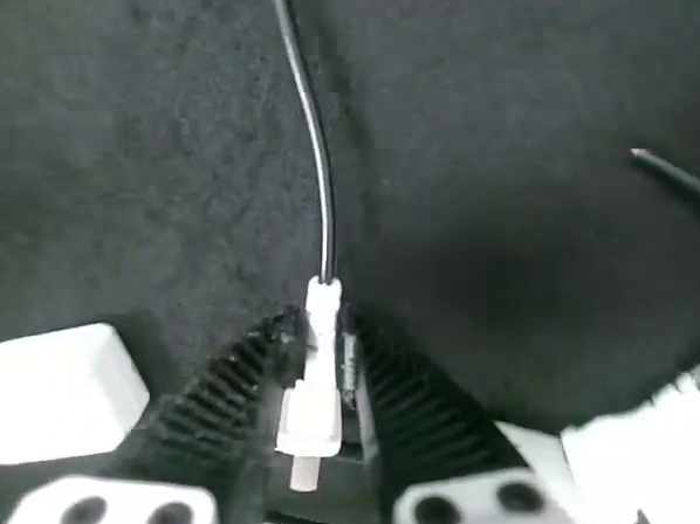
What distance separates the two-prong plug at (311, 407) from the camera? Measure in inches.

Roughly 5.0 inches.

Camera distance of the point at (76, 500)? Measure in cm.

Roughly 7.4 centimeters.

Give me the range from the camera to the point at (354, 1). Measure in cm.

Roughly 10.9 centimeters.

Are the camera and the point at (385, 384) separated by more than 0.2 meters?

No.

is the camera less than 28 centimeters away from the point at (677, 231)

Yes.

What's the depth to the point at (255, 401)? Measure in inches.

Roughly 3.9 inches.

